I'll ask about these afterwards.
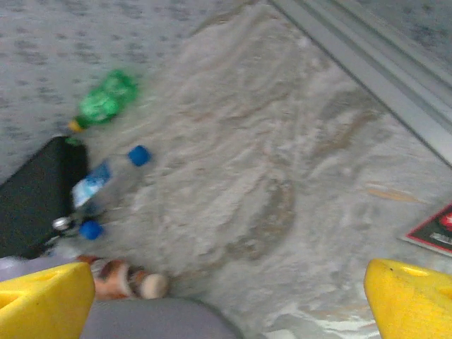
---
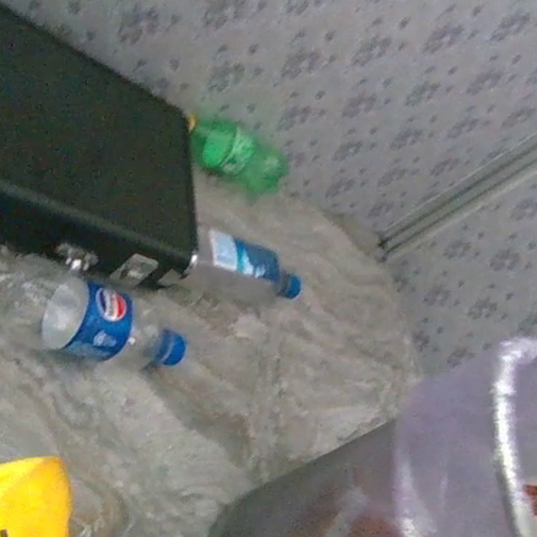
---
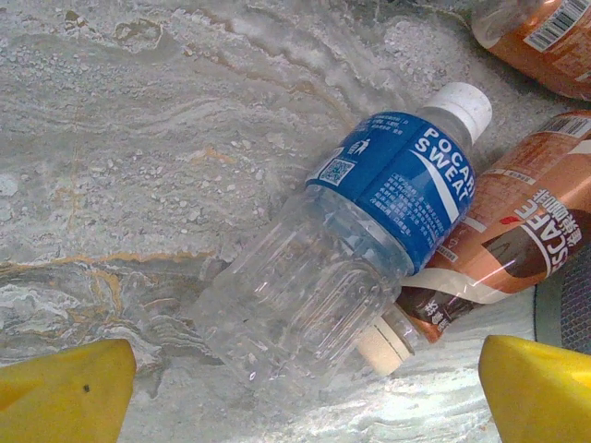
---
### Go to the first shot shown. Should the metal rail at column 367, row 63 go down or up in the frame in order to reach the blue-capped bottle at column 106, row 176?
down

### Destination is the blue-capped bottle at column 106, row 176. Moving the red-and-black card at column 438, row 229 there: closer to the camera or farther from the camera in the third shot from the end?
farther

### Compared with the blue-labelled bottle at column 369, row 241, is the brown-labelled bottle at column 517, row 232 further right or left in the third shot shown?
right

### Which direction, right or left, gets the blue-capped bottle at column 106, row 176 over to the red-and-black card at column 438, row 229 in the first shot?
right

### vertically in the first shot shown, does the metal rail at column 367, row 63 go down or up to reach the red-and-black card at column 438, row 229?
down

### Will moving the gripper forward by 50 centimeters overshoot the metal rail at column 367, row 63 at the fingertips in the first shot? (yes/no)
yes

